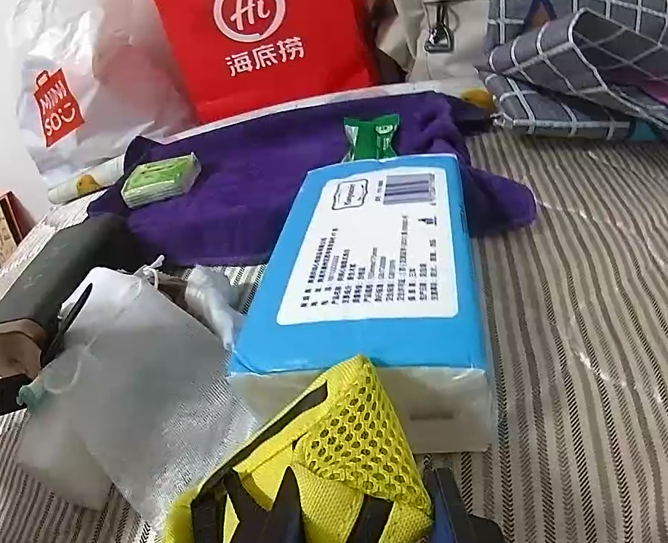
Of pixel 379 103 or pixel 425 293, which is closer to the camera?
pixel 425 293

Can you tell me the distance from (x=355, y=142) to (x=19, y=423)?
35.6cm

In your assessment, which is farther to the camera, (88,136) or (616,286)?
(88,136)

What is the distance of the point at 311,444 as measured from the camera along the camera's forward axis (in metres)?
0.10

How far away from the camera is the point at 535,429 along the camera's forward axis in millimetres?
164

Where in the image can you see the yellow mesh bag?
(331, 477)

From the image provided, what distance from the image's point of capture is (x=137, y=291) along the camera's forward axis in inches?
8.33

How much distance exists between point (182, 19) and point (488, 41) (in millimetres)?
350

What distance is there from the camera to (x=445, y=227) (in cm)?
18.5

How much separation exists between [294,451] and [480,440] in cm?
8.3

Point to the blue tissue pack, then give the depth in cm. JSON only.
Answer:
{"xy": [375, 259], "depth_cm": 17.5}

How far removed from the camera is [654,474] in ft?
0.43

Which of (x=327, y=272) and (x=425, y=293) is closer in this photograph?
(x=425, y=293)

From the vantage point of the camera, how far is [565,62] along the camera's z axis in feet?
0.89

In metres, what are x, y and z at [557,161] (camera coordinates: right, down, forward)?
(0.183, -0.101, 0.338)

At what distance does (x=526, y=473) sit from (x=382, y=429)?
8.7cm

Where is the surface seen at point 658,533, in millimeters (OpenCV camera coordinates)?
(123, 92, 114)

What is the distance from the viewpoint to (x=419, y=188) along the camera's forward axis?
0.21 metres

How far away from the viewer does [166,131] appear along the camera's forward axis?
556mm
